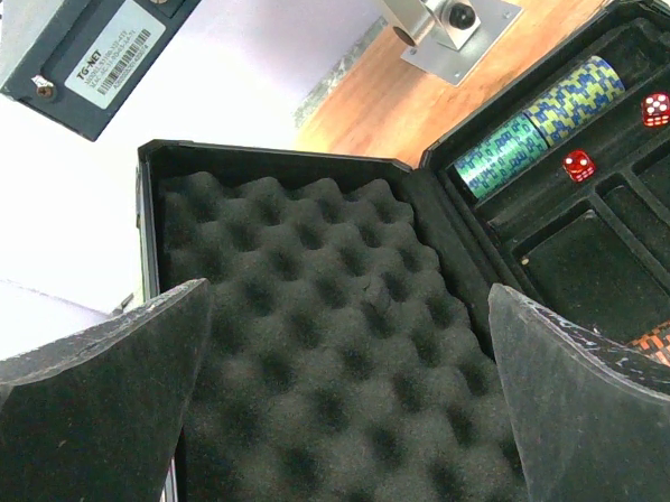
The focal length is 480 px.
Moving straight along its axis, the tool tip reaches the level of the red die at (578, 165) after 19.2 centimeters.
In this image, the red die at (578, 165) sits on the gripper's right.
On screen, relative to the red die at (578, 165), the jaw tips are lower.
